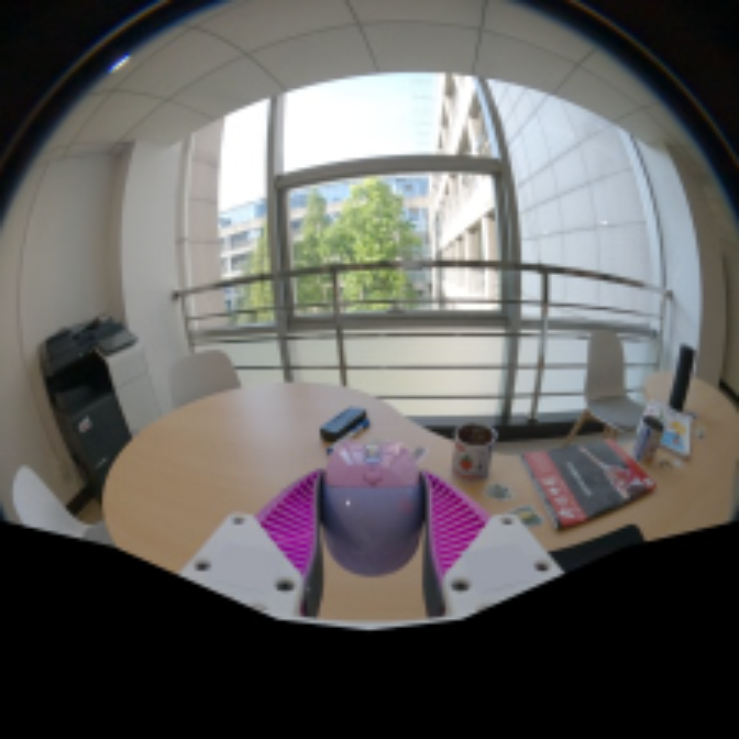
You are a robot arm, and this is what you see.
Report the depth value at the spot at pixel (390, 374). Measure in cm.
It's 185.5 cm away.
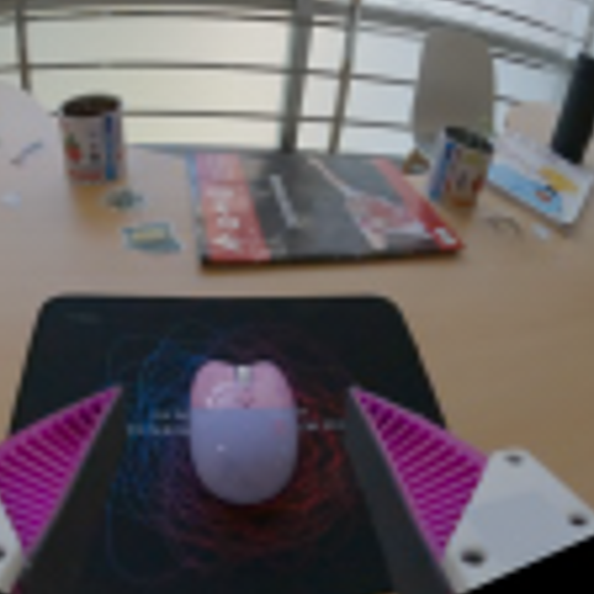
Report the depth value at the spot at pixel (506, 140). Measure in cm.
It's 74.4 cm away.
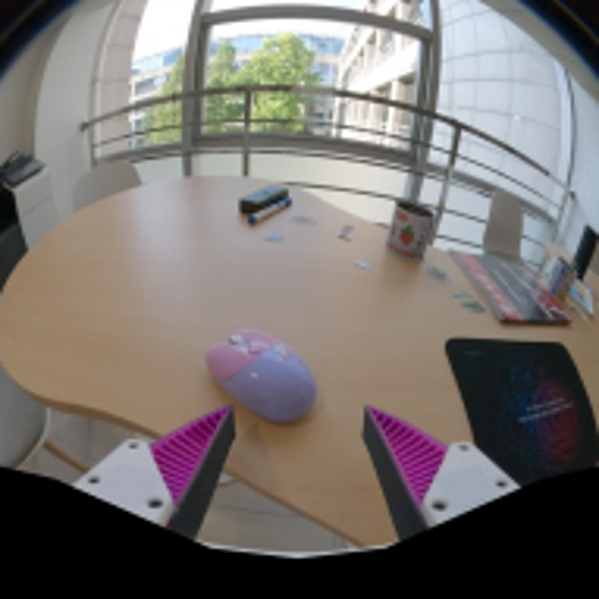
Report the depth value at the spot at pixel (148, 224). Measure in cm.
It's 48.8 cm away.
